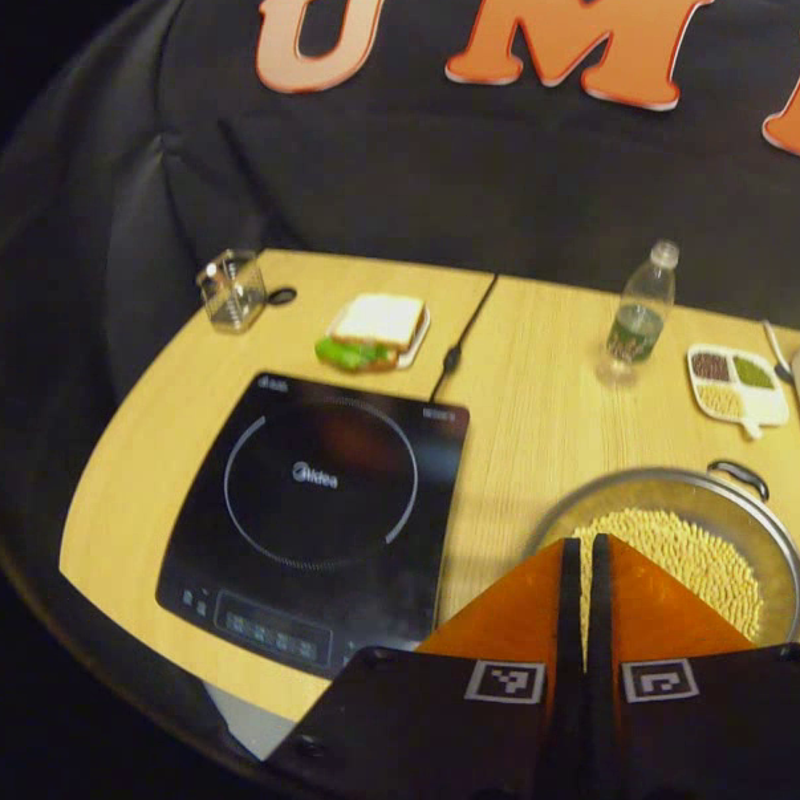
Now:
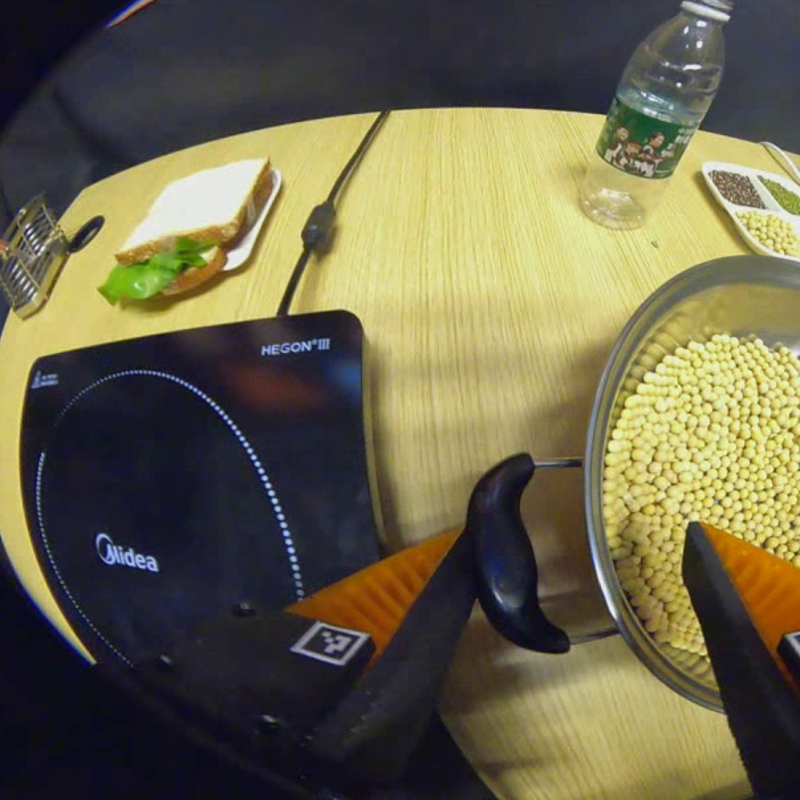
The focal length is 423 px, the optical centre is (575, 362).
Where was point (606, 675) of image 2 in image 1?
hidden
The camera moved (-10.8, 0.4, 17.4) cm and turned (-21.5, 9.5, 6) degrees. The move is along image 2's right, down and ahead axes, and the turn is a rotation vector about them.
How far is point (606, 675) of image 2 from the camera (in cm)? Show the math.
Same point in image 1: hidden, so can't triangulate
Depth by eye ≈ 13.2 cm
